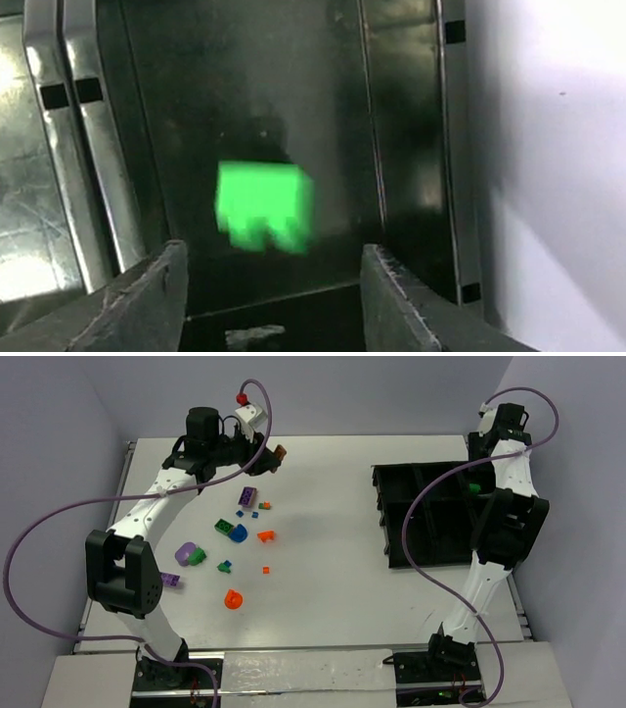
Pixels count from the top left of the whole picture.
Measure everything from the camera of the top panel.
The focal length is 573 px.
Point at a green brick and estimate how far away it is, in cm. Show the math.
Location: (263, 205)
Opposite edges: (213, 203), (312, 209)
Size in the image = sqrt((312 - 213)**2 + (209 - 203)**2) = 99 px
Real size ~ 4.5 cm
Distance from the camera = focal length * real size / size in the image = 573 * 4.5 / 99 = 26.0 cm
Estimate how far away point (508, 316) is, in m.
0.213
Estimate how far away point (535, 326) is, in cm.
19.7
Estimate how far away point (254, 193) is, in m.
0.254
